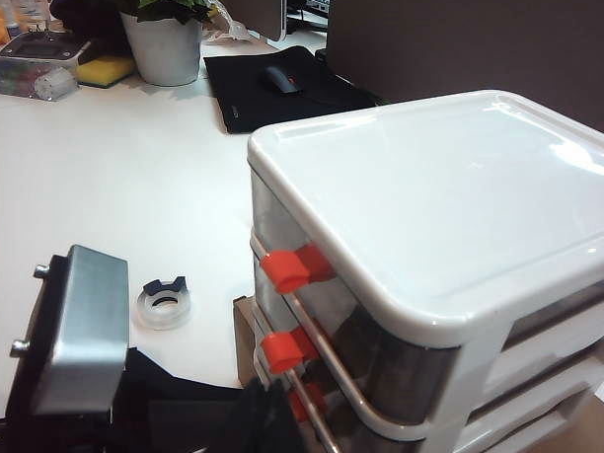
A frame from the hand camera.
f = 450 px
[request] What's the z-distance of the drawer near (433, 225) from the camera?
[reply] Approx. 15.2 cm.
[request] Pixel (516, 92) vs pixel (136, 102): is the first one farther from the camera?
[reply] No.
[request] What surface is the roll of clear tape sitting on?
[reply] a white tabletop
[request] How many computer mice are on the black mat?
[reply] There is one mouse on the mat.
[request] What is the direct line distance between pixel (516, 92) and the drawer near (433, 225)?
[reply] Approx. 55.1 cm.
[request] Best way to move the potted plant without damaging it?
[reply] Grip the pot, keep it upright
